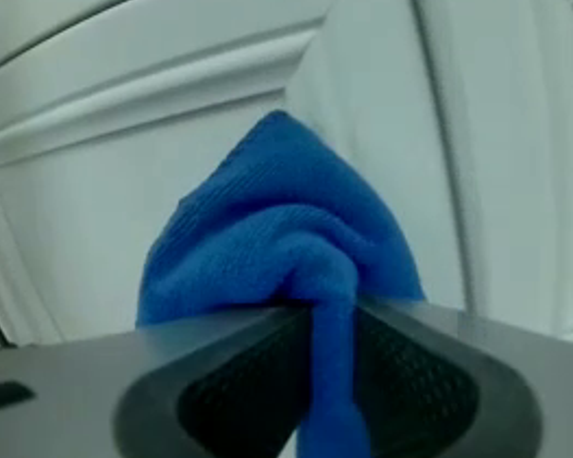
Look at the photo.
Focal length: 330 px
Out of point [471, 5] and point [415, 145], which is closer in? point [471, 5]
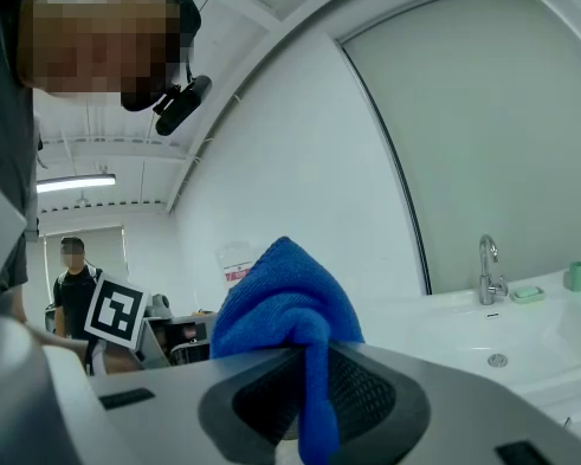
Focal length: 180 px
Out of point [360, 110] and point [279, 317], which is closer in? point [279, 317]
